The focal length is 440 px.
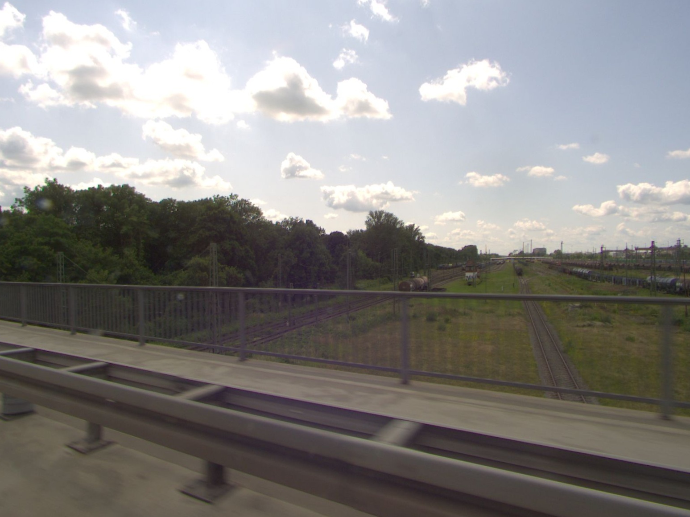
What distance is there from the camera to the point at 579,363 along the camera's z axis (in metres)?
42.1

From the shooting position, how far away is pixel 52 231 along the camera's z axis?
6030 centimetres

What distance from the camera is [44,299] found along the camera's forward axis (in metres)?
9.11

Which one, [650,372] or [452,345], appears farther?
[452,345]

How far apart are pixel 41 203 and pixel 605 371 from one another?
3238 inches

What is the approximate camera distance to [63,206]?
2893 inches

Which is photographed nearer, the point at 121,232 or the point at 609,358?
the point at 609,358

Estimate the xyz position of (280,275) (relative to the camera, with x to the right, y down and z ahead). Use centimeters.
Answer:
(-1178, 304, 7919)

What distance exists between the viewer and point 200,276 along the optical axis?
6270 centimetres

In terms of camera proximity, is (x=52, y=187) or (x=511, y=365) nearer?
(x=511, y=365)

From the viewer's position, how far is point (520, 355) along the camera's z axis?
45.1m

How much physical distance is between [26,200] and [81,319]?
267 ft

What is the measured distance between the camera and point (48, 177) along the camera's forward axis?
7295 centimetres

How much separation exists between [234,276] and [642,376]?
52566 millimetres

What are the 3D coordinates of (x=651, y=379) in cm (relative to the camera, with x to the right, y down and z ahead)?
(2404, 922, 3603)

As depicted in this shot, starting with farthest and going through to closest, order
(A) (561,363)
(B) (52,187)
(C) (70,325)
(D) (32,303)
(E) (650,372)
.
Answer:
(B) (52,187)
(A) (561,363)
(E) (650,372)
(D) (32,303)
(C) (70,325)

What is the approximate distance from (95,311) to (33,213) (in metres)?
65.0

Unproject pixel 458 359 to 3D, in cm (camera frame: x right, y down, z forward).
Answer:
(1080, 935, 4247)

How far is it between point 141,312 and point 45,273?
58922 millimetres

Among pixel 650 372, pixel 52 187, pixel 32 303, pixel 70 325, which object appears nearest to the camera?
pixel 70 325

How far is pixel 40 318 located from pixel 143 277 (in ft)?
216

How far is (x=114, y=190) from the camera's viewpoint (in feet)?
250

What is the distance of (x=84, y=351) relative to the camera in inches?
267
